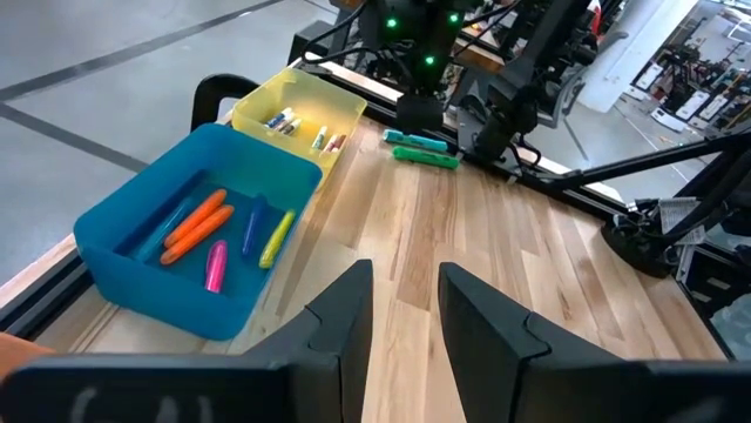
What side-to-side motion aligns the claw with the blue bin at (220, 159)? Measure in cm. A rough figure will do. For the blue bin at (220, 159): 18 centimetres to the left.
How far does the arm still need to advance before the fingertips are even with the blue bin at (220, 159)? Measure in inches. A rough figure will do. 12 inches more.
